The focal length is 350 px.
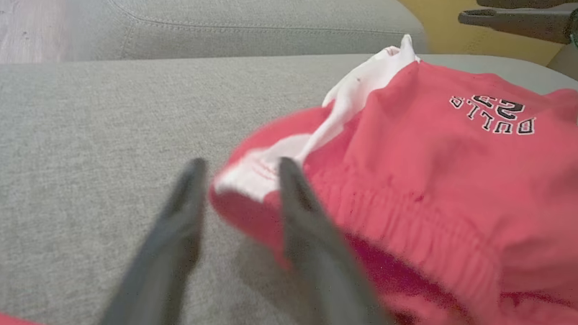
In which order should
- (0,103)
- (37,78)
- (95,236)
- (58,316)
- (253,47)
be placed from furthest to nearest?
1. (253,47)
2. (37,78)
3. (0,103)
4. (95,236)
5. (58,316)

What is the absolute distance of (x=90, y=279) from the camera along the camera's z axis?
0.12m

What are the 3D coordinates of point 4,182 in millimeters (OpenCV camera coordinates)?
(-118, 9, 130)

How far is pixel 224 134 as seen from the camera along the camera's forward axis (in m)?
0.19

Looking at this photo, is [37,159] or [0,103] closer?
[37,159]

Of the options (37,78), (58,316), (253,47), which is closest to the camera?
(58,316)

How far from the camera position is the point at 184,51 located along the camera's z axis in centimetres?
39.9

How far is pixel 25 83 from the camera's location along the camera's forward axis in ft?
0.61

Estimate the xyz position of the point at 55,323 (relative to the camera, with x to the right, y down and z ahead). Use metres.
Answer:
(-0.072, 0.051, 0.102)

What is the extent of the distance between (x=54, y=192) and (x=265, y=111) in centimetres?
13.0

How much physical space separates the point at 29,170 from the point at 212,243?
0.09 metres

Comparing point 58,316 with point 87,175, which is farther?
point 87,175

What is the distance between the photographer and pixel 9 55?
748mm

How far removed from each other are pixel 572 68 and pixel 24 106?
97.4 centimetres

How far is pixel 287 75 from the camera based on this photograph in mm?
281

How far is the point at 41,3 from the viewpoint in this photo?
0.95 m

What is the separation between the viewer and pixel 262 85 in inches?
10.12

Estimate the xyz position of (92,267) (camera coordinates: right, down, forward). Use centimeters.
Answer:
(-6.9, 3.8, 11.8)

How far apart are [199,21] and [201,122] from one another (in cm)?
25.9

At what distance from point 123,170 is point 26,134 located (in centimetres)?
5.4

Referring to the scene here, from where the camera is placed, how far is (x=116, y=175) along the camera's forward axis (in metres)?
0.15

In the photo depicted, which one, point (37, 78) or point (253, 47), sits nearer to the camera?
point (37, 78)

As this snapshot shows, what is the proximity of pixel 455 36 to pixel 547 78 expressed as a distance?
191 mm
